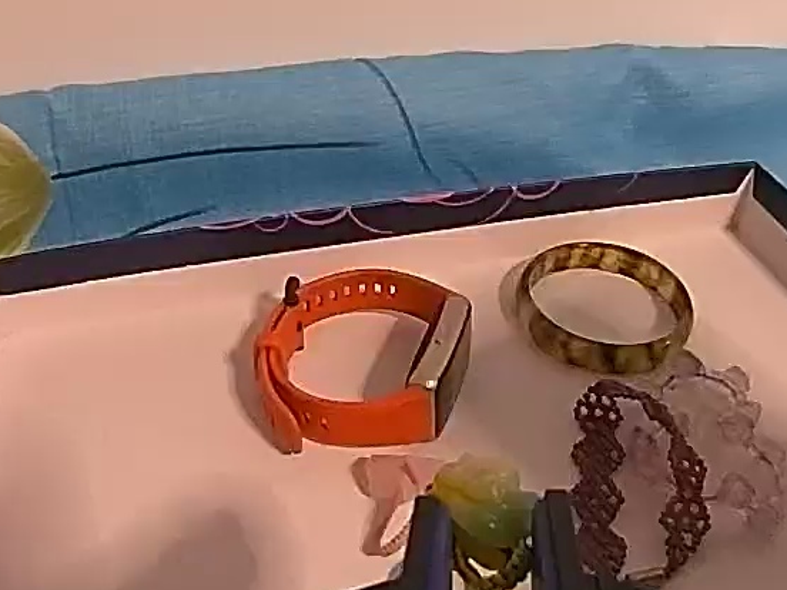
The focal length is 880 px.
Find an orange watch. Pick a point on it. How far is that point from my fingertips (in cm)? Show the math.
Where the fingertips would meet: at (482, 525), depth ≈ 13.1 cm
Orange watch: at (409, 415), depth ≈ 23.9 cm
Ahead = object depth - fingertip depth = 23.9 - 13.1 = 10.8 cm
Right of the fingertips ≈ -2.0 cm
Down from the fingertips ≈ -0.2 cm
Total distance = √(ahead² + right² + down²) = √(10.8² + (-2.0)² + (-0.2)²) = 11.0 cm
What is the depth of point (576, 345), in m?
0.280
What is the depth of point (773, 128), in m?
0.423
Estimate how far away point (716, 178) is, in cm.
34.2
